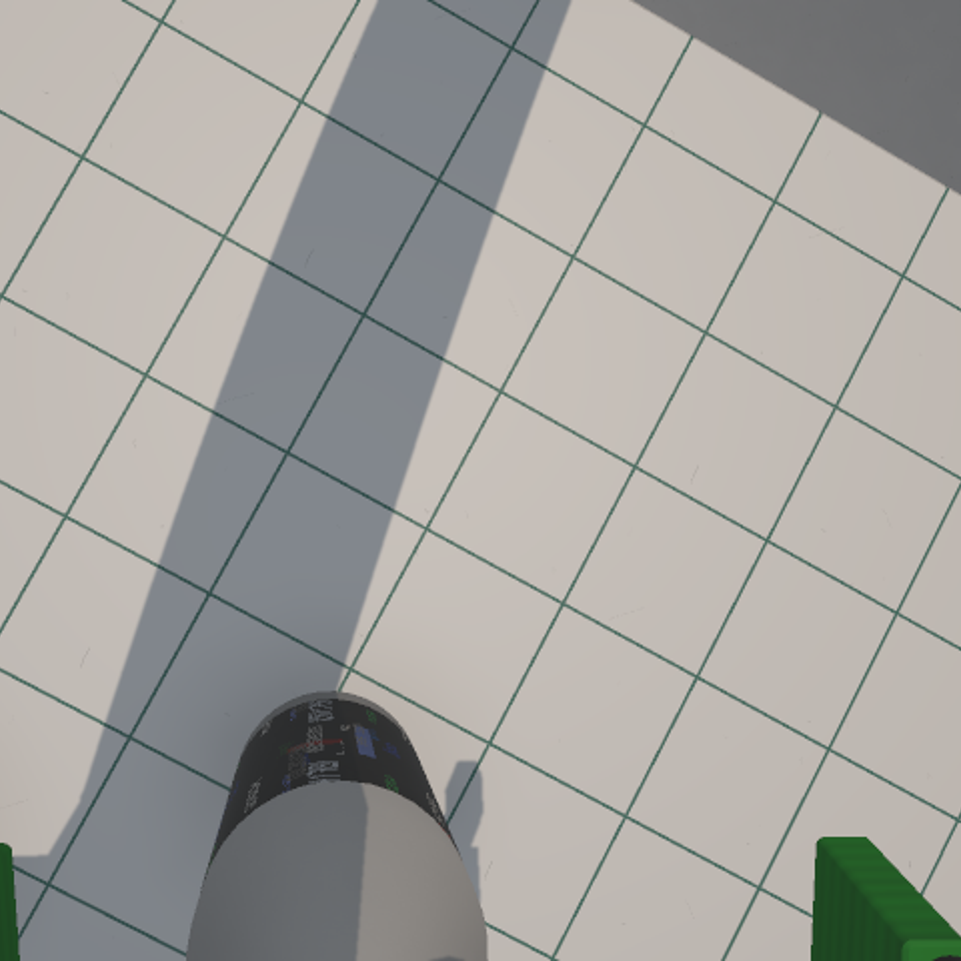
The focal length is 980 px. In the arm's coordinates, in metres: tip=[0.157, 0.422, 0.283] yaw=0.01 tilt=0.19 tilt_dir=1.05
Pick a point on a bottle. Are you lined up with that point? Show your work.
Bottle: pixel (335, 847)
Where the gripper would land: (350, 663)
Error right in the picture ≈ -0.009 m
Error up in the picture ≈ -0.015 m
Picture right, in the arm's axes = (cos(yaw), sin(yaw)) = (cos(0.01), sin(0.01)) = (1.000, 0.010)
Picture up, in the arm's axes = (-sin(yaw), cos(yaw)) = (-0.010, 1.000)
Move = error right * picture right + error up * picture up = -0.009 * (1.000, 0.010) + (-0.015) * (-0.010, 1.000) = (-0.009, -0.015) m
Goal = tip + move = (0.157, 0.422) + (-0.009, -0.015) = (0.148, 0.407) m
Length of the move = sqrt((-0.009)^2 + (-0.015)^2) = 0.017 m
Lined up (within 0.02 m)? 0.017 < 0.02, so yes
